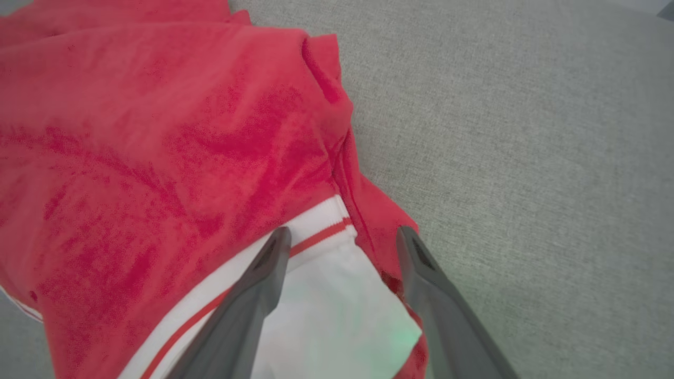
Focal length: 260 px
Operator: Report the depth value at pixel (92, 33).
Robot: 15.2 centimetres
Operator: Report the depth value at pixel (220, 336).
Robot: 6.2 centimetres
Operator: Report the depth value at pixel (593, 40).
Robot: 20.0 centimetres
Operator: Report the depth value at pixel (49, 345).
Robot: 10.7 centimetres
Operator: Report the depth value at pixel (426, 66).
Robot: 17.9 centimetres
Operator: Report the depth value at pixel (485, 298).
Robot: 12.9 centimetres
